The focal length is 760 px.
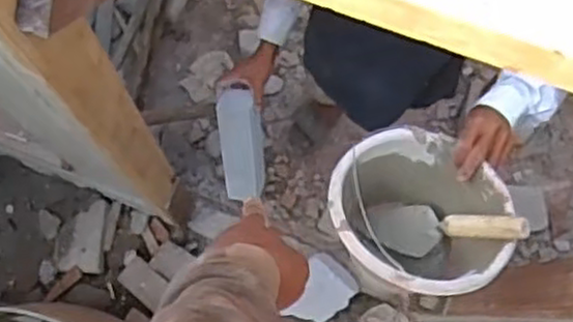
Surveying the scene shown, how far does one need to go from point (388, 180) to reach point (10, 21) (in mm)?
654

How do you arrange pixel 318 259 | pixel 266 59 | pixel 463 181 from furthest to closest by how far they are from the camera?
pixel 318 259, pixel 266 59, pixel 463 181

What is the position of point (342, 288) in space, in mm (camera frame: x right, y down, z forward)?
(184, 420, 2540)

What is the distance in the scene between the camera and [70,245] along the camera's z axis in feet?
8.665

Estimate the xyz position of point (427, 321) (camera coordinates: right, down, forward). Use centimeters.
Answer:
(47.2, 54.0, 260.6)

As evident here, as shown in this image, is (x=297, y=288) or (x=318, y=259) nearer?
(x=297, y=288)

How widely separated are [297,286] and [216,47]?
2.250 m

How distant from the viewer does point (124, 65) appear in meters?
2.698

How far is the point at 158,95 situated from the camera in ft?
9.317

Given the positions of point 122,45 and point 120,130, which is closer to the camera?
point 120,130

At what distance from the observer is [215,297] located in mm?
459

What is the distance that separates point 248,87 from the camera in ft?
5.606

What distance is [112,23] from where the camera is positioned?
9.225 ft

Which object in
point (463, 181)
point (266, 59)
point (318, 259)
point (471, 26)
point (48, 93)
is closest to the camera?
point (471, 26)

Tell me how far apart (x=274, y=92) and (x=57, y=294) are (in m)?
1.056

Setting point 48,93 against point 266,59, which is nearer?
point 48,93

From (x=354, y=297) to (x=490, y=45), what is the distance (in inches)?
86.71

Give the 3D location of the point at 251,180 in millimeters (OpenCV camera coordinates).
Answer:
(-85, 47, 1825)

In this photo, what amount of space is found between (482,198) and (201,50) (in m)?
1.789

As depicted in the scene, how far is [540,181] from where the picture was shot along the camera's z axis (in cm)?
270.5

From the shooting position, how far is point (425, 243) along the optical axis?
1.183 meters

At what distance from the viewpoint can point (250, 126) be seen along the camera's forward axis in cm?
173.3

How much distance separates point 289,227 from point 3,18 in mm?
1934
